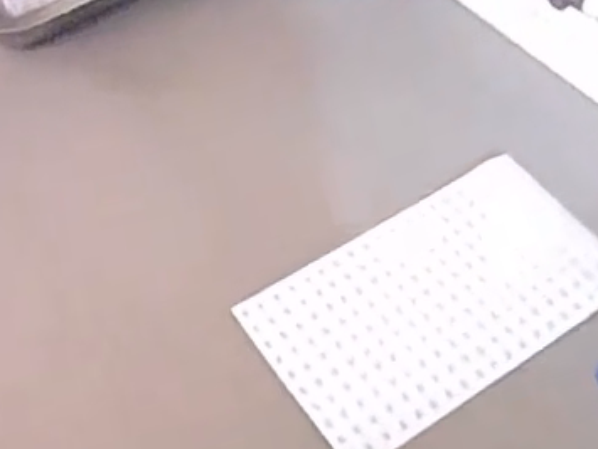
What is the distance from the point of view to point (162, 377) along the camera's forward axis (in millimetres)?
844

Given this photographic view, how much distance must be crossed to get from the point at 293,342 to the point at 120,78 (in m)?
0.288

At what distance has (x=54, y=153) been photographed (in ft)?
2.506

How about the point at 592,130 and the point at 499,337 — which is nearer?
the point at 499,337

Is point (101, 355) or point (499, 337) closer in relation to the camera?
point (499, 337)

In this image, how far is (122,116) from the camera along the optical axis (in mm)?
759

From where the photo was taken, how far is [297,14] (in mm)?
796

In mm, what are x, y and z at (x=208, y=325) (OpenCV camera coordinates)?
(-80, 87, 832)

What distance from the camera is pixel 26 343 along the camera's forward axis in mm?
835

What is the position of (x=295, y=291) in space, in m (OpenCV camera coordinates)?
(-0.003, 0.042, 0.603)

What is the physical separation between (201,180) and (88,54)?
0.140m

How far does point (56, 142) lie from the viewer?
76.0 cm

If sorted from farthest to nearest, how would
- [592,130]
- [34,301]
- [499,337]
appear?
[34,301]
[592,130]
[499,337]

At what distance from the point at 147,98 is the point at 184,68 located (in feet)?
0.135

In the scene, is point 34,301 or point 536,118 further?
point 34,301

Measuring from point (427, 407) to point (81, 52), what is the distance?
0.389 m

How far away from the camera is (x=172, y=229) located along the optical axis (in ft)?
2.629

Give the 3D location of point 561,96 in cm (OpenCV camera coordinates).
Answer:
(20.2, -9.9, 73.8)

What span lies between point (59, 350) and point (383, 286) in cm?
35.6

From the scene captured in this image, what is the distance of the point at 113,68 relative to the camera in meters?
0.749

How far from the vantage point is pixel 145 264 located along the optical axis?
0.811 metres

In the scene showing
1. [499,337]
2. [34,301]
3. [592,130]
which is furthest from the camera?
[34,301]

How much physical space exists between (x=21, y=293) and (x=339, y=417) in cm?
37.4
